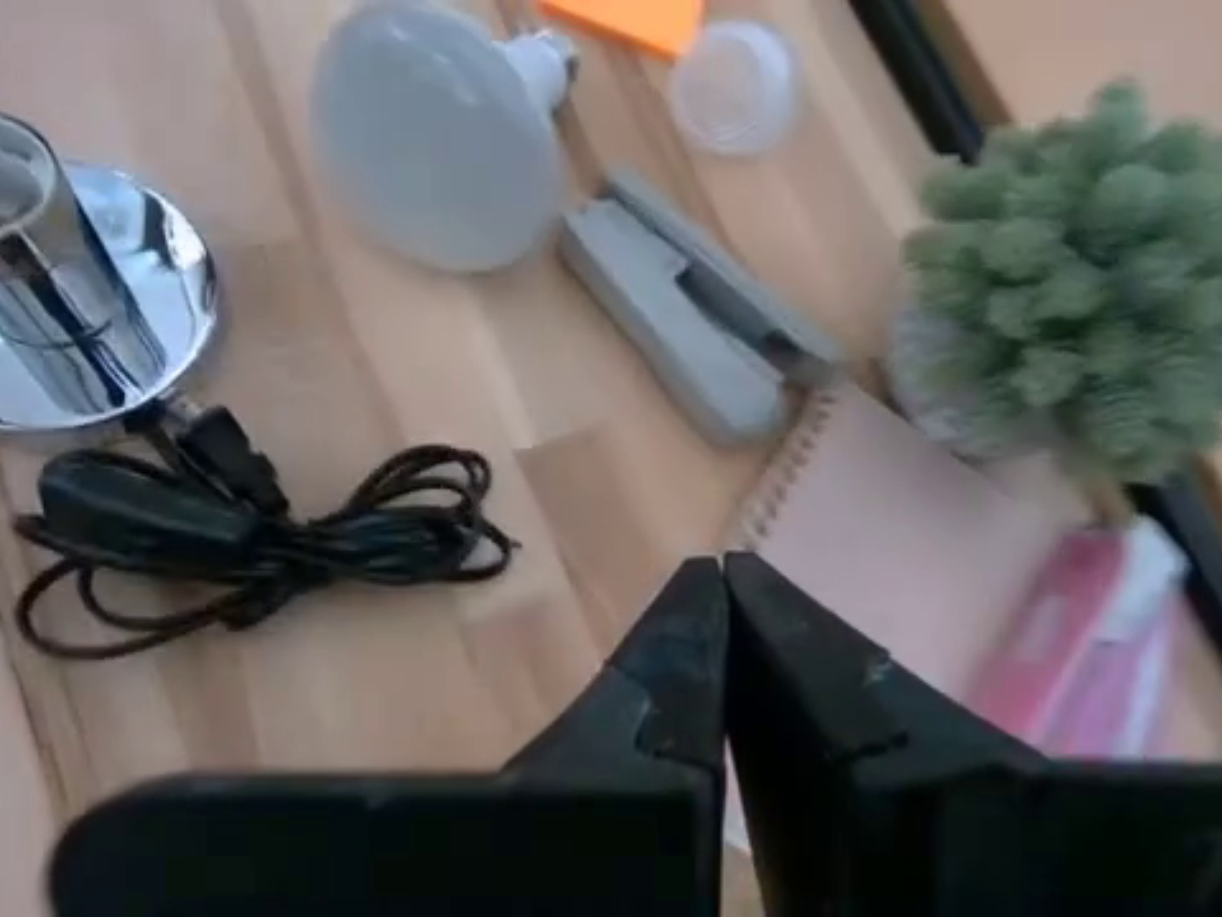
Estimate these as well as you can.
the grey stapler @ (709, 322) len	0.11 m
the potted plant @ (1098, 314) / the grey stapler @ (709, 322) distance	0.14 m
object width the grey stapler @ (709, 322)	0.05 m
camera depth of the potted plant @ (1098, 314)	0.27 m
